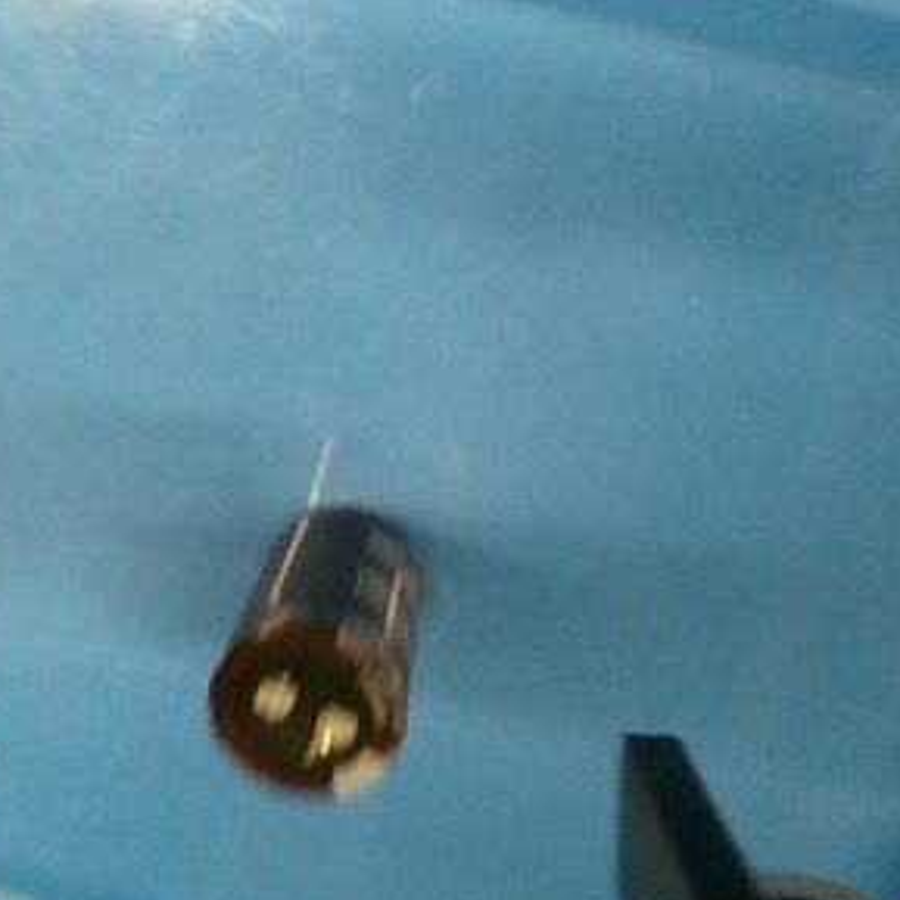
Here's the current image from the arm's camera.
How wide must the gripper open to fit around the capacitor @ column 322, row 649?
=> about 2.8 cm
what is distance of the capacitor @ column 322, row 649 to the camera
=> about 17.5 cm
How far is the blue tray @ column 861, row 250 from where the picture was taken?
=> about 19.8 cm
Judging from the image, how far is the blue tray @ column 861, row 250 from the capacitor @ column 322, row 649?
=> about 10.9 cm
